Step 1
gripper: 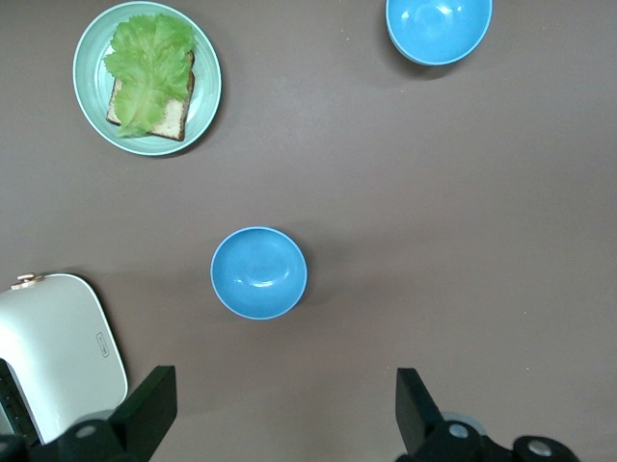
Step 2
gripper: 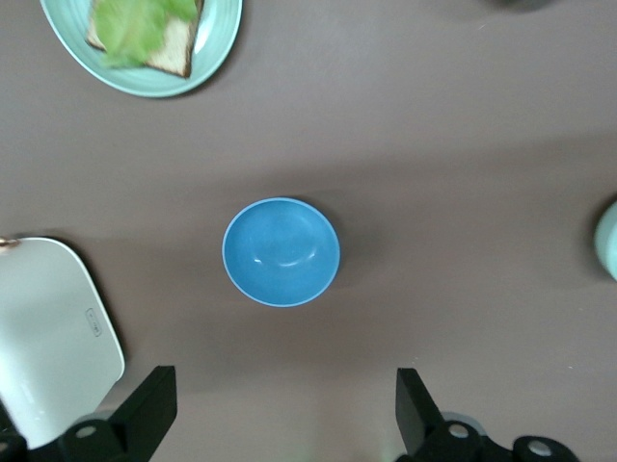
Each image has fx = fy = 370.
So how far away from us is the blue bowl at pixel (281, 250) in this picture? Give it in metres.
Looks like 0.473 metres.
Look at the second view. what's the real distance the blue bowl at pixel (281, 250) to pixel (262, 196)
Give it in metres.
My estimate is 0.071 metres.
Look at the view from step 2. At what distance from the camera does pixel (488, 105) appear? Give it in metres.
0.425 metres from the camera.
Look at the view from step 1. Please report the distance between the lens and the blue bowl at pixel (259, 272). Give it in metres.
It's 0.567 metres away.
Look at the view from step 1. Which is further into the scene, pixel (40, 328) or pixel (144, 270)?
That's pixel (144, 270).
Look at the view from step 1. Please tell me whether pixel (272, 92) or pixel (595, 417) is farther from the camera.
Pixel (595, 417) sits farther back.
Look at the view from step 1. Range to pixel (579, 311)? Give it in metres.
It's about 0.592 metres away.
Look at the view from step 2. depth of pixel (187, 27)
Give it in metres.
Maybe 0.380 metres.
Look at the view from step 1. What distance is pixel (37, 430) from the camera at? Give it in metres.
Maybe 0.447 metres.
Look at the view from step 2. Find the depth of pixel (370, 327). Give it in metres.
It's 0.522 metres away.
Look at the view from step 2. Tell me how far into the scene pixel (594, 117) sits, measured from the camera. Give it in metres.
The depth is 0.429 metres.
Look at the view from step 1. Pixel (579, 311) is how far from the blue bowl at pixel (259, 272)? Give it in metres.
0.513 metres
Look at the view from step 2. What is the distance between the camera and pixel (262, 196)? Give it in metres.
Maybe 0.460 metres.
